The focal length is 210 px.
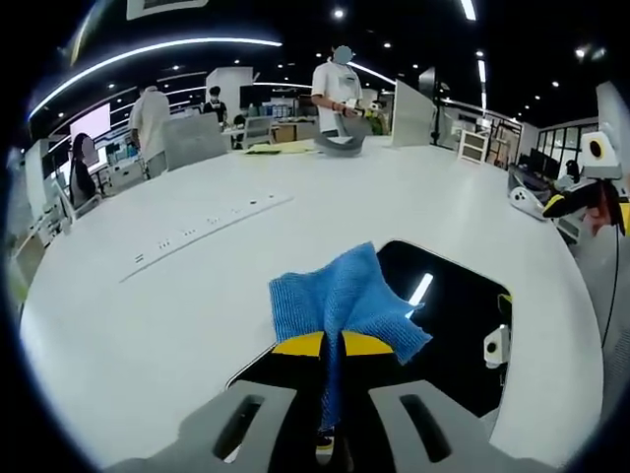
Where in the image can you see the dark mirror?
(448, 320)

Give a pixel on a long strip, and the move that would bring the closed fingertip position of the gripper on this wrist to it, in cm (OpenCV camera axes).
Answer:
(206, 225), offset (-16.9, -7.3, 13.9)

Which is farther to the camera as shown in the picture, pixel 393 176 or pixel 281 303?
pixel 393 176

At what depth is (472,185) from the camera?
491 millimetres

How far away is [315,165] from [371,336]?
0.496 m

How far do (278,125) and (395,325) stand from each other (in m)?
4.853

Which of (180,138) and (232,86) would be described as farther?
(232,86)

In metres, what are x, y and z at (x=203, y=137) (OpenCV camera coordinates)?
(-0.860, -0.725, 1.139)

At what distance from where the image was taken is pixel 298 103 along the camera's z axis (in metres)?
5.064

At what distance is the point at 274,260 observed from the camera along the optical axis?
0.673 ft

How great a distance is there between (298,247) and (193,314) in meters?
0.129

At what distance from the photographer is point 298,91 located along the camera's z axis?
5.094 meters

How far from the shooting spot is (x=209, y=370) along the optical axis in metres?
0.105

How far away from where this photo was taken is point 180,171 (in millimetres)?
571

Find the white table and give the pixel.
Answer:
(147, 315)

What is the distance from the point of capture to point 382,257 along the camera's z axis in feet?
0.669

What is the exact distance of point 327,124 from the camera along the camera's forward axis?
139.6cm

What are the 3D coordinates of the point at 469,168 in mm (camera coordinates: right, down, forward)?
(631, -319, 723)

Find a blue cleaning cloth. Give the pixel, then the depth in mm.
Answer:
[345, 300], 128 mm

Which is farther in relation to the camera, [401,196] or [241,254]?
[401,196]

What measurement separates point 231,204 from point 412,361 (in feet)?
1.085
